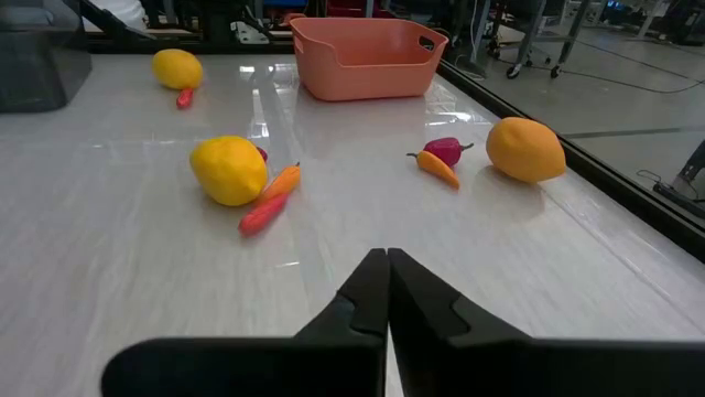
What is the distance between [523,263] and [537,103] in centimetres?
310.7

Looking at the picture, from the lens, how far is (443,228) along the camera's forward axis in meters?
0.295

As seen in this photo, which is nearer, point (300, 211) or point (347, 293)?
point (347, 293)

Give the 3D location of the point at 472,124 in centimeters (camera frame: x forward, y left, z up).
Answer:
(46.7, -15.6, 10.1)

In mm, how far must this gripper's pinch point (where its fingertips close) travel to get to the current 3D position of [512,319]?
162

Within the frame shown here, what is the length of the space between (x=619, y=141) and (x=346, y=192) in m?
2.869

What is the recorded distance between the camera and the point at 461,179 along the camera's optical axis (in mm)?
359

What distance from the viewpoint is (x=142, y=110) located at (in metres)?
0.418

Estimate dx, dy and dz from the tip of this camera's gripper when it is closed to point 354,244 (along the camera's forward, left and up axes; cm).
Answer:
(16.2, 1.0, -1.4)

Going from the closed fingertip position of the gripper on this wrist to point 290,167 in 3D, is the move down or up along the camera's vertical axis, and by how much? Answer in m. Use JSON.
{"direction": "up", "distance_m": 0.049}

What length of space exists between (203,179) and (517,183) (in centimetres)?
29.4

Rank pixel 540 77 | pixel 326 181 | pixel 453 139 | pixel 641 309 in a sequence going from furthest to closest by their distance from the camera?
1. pixel 540 77
2. pixel 453 139
3. pixel 326 181
4. pixel 641 309

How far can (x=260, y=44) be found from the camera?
2.055 feet

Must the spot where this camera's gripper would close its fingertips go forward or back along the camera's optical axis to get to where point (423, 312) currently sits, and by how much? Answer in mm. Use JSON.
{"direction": "back", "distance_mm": 42}

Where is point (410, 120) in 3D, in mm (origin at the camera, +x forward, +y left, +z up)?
(461, -74, 103)

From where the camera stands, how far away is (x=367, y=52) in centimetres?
57.8

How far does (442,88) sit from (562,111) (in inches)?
108.44

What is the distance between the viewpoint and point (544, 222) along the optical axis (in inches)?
12.37

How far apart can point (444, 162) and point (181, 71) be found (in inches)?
13.72

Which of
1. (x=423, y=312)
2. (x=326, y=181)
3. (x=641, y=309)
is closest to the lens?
(x=423, y=312)

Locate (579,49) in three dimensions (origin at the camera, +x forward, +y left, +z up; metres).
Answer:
(4.276, -2.747, 1.836)

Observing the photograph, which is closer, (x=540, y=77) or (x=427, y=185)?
(x=427, y=185)

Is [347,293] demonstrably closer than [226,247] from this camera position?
Yes

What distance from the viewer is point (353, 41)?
56.3 cm

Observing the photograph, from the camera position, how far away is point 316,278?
241 millimetres

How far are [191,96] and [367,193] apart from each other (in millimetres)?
285

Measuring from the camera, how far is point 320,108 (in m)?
0.466
